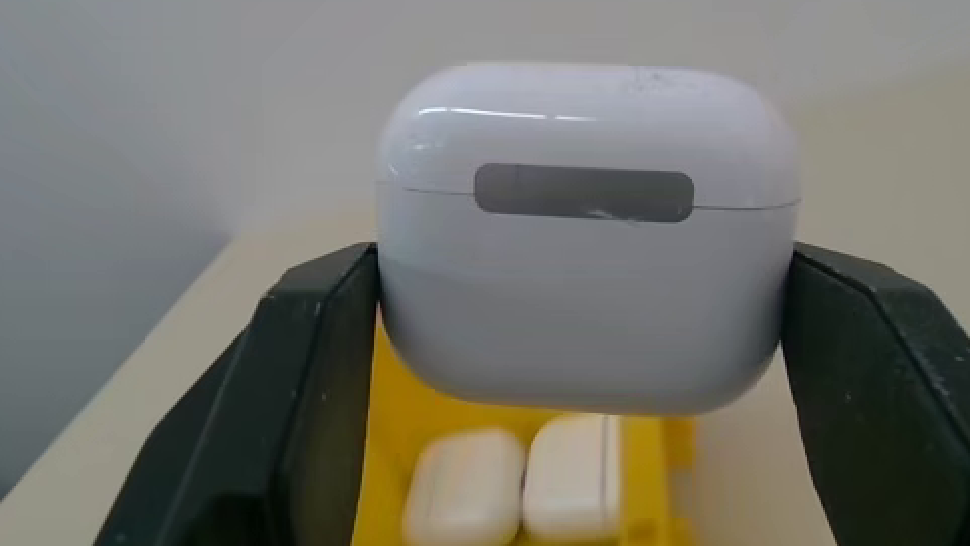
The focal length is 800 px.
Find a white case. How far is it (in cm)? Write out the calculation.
Position in the image: (586, 222)
Opposite edges: (379, 232), (791, 244)
Size in the image = sqrt((791 - 379)^2 + (244 - 232)^2) = 412 px
Actual size ≈ 4.7 cm
Distance from the camera = focal length * actual size / size in the image = 800 * 4.7 / 412 = 9.1 cm
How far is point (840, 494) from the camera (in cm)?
7.8
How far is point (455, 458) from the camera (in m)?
0.28
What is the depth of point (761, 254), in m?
0.09
